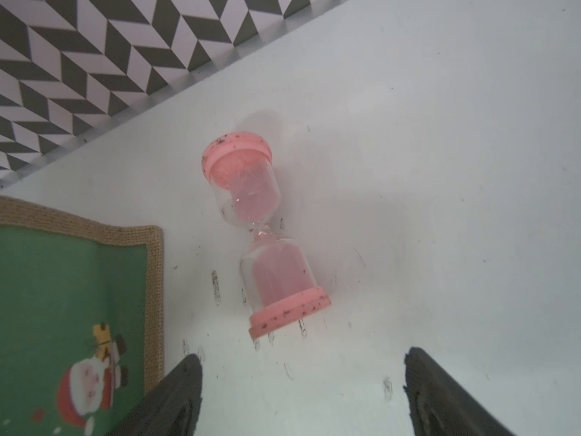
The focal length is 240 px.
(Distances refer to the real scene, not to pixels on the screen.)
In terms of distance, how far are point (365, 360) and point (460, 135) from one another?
137mm

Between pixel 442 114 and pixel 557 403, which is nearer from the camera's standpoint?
pixel 557 403

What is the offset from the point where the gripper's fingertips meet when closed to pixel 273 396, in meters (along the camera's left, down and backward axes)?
(0.010, 0.044, -0.046)

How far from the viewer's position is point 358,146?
6.71 inches

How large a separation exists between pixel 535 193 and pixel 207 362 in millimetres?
210

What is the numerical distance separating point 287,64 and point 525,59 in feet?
0.516

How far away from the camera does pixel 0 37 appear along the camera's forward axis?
18.2cm

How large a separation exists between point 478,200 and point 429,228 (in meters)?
0.030

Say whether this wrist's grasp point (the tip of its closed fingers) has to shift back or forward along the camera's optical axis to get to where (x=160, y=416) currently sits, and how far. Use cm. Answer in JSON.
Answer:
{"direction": "back", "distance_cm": 3.0}

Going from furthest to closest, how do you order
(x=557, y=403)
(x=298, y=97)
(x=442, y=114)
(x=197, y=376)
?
(x=298, y=97) > (x=442, y=114) > (x=557, y=403) > (x=197, y=376)

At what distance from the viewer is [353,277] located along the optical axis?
5.81 inches

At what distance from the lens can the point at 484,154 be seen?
0.150 m

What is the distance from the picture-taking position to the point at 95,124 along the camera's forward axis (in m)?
0.262

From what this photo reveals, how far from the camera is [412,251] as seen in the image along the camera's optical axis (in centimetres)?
14.5

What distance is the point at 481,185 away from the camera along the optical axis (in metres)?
0.146

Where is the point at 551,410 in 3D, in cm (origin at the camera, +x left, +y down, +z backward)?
(-11.7, 8.1, -11.4)

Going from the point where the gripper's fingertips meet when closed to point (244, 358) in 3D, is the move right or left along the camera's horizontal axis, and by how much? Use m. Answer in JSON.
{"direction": "left", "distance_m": 0.028}

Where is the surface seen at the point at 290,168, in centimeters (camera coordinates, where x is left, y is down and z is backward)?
(0.0, -3.3, -17.8)

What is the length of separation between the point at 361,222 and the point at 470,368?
3.38 inches

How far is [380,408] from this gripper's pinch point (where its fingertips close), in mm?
70

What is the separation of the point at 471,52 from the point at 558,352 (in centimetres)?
16.7

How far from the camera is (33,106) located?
0.769 feet

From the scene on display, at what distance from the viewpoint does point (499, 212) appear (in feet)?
0.461

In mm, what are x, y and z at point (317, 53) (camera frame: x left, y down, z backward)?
(-21, -124, -201)

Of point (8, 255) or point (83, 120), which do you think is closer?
point (8, 255)

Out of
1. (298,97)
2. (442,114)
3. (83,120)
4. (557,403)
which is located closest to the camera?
(557,403)

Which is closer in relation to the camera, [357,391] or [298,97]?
[357,391]
